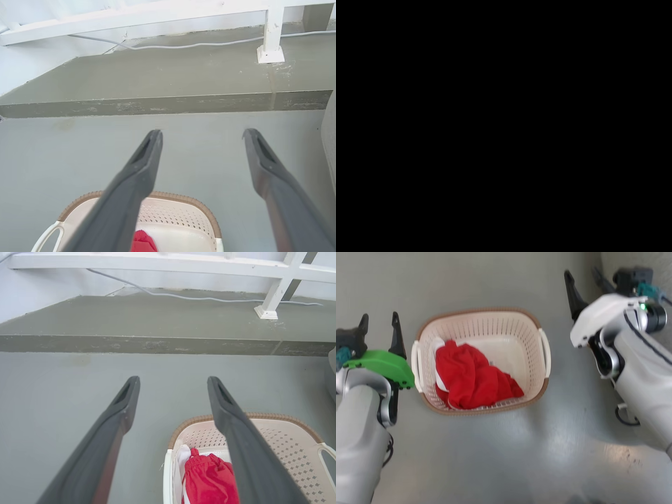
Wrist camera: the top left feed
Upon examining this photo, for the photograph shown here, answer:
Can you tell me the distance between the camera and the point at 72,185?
59.5 cm

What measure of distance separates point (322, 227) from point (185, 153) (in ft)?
1.608

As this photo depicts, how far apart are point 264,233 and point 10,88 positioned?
0.972 meters

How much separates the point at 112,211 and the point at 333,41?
29.18 inches

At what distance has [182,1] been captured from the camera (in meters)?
0.507

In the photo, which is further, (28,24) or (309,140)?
(28,24)

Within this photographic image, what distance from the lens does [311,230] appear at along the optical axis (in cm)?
5.6

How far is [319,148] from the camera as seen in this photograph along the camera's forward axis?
0.440 meters

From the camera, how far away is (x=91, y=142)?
2.195ft

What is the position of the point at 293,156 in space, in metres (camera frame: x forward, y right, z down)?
(0.448, 0.291, 0.071)

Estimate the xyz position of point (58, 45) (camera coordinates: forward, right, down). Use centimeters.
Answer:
(82.3, -41.3, -30.5)

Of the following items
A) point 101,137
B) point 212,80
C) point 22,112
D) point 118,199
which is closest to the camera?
point 118,199

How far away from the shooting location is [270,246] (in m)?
0.365

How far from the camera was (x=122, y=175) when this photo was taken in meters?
0.081

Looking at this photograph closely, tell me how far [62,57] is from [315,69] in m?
0.890

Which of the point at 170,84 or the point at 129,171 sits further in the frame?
the point at 170,84

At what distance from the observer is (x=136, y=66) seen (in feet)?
2.373

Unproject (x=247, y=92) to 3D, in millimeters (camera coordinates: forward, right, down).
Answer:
(513, 206, -87)

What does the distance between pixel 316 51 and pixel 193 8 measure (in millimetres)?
369

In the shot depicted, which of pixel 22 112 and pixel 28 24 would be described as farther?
pixel 22 112

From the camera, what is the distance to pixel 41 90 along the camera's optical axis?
2.602ft

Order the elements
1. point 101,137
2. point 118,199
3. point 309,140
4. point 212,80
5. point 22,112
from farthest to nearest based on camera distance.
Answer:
point 22,112 → point 101,137 → point 212,80 → point 309,140 → point 118,199

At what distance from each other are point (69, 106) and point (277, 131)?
647 millimetres
